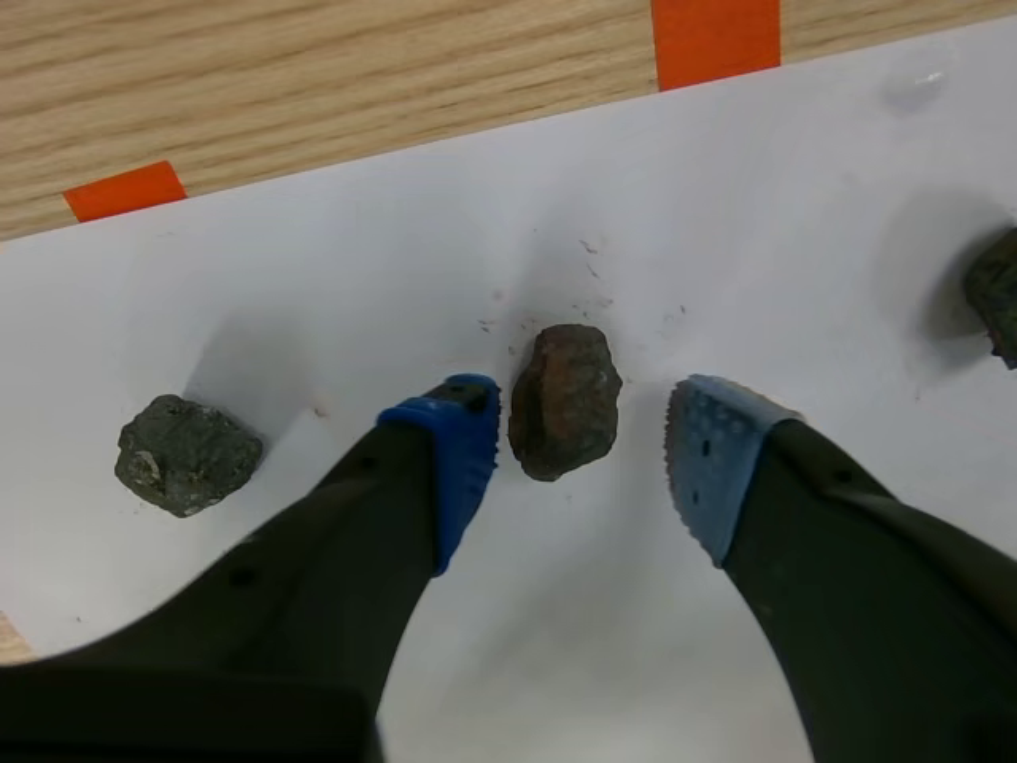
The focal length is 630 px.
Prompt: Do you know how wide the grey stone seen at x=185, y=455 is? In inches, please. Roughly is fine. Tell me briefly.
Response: Close to 1 inch.

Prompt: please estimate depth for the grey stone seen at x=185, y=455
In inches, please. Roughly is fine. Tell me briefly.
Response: 4 inches.

